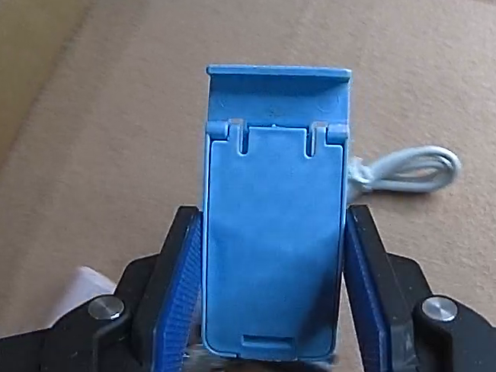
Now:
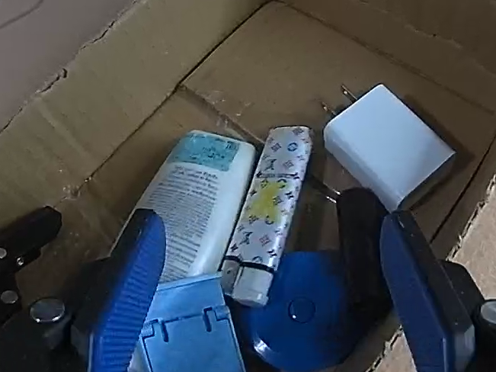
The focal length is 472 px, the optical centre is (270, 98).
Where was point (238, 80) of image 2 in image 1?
out of view
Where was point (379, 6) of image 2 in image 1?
out of view
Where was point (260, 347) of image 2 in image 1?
out of view
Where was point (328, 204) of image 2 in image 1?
out of view
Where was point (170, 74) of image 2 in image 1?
out of view
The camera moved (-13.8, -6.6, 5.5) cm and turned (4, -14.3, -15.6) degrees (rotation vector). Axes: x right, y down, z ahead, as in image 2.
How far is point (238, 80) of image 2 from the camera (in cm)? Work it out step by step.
Match in image 1: out of view, so can't triangulate
Depth ≈ 24.7 cm
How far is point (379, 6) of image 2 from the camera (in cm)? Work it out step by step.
Match in image 1: out of view, so can't triangulate
Depth ≈ 22.9 cm
